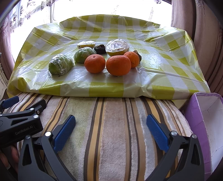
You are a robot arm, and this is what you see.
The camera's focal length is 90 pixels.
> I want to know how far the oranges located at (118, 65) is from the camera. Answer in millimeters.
roughly 137 millimeters
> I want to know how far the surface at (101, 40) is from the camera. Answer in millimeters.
roughly 378 millimeters
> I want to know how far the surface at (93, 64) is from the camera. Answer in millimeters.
roughly 147 millimeters
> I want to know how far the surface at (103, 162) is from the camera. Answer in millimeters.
roughly 66 millimeters
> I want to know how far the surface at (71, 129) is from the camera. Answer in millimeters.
roughly 90 millimeters
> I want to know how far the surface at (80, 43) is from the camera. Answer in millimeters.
roughly 236 millimeters
